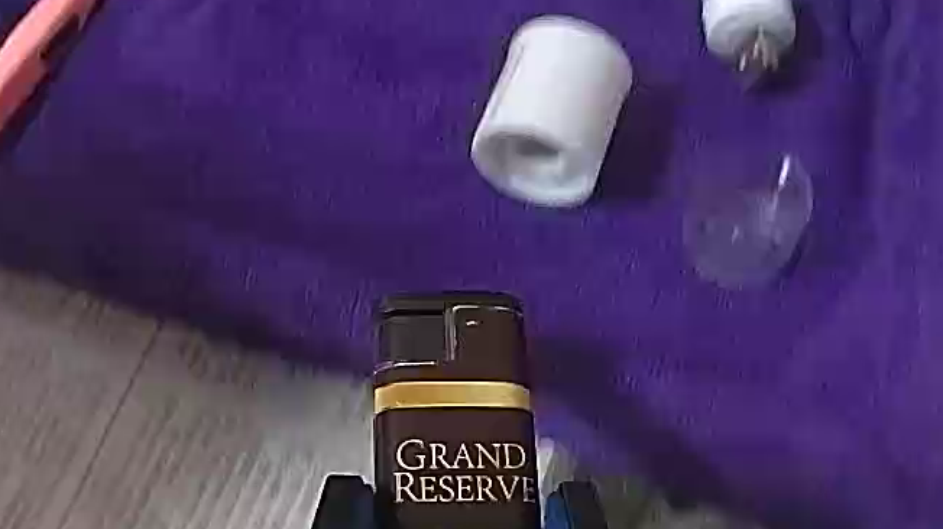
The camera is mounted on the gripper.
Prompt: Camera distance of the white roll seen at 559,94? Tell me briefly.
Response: Roughly 18.8 cm.

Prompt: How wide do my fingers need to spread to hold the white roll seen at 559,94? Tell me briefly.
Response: I'd say 2.7 cm.

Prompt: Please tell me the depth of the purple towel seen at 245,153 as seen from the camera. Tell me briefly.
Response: That's 22.5 cm.

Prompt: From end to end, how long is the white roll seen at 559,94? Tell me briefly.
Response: It comes to about 4.4 cm.

